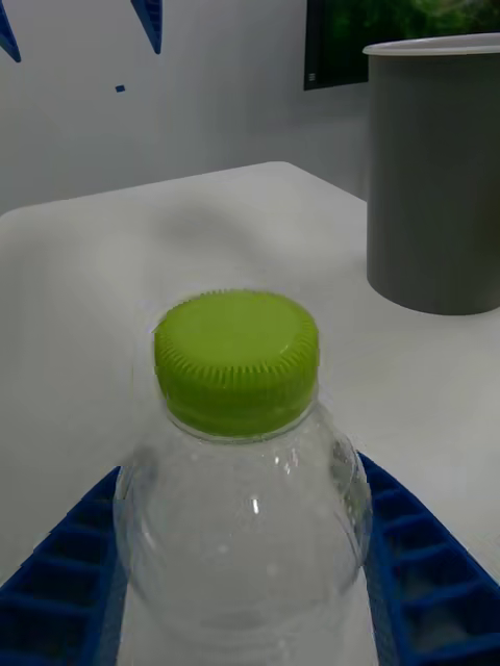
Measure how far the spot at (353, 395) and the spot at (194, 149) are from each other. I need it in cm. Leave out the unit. 159.4
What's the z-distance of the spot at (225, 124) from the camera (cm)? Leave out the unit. 167.0
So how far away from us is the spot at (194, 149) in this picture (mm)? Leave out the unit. 1675
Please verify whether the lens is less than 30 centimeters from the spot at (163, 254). no
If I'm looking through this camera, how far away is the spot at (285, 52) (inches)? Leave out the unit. 63.3
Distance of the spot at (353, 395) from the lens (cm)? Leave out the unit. 34.2
